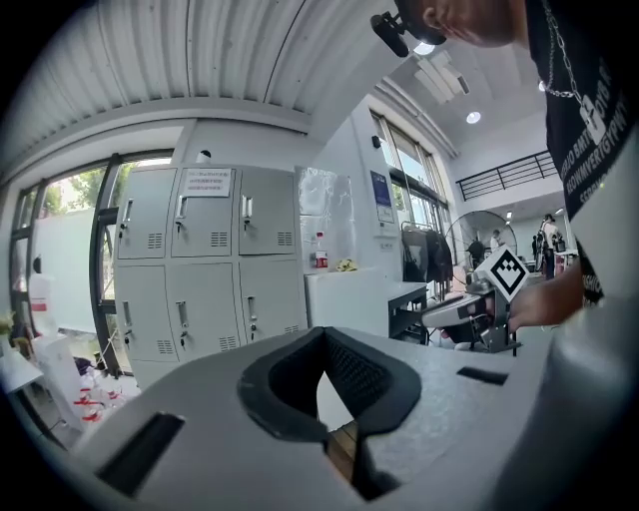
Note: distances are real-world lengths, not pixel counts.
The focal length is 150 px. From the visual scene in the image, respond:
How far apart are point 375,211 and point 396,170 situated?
164.0cm

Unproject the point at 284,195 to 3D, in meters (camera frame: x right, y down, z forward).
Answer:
(-0.186, -0.304, 0.727)

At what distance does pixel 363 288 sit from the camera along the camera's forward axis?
826 mm

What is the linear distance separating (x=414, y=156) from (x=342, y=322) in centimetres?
480.3

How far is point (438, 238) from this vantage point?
5.580 ft

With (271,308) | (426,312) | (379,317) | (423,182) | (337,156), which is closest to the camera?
(426,312)

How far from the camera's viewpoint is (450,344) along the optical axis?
1.28 meters

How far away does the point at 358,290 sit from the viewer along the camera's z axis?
80.7 centimetres

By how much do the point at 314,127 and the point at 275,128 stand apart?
1.287 feet

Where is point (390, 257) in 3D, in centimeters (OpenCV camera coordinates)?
(85.4, 4.1, 174.0)

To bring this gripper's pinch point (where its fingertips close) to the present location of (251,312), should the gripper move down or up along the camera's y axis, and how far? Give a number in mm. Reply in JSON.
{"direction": "down", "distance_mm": 201}

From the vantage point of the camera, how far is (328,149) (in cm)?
148.4

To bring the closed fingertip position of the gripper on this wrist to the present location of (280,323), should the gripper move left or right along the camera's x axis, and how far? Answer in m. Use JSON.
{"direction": "left", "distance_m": 0.196}

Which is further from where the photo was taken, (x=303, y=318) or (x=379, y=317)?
(x=379, y=317)

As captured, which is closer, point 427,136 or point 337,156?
point 337,156

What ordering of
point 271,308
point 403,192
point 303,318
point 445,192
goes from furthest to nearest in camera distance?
point 445,192 → point 403,192 → point 303,318 → point 271,308

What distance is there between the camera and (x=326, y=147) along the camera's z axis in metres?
1.48

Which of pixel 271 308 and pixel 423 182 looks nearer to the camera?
pixel 271 308

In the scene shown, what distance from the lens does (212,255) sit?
1.825ft

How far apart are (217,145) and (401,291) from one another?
6.629ft

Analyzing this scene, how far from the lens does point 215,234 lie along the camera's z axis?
56.9 cm

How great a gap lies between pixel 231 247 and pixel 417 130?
5.49m

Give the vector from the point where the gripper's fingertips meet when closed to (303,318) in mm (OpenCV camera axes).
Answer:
(-95, 263, 596)

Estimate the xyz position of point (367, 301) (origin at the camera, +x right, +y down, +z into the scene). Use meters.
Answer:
(0.274, 0.275, 0.833)

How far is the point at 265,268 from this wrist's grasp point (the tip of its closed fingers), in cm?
60.0

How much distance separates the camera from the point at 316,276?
708mm

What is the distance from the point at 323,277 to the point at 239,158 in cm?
119.2
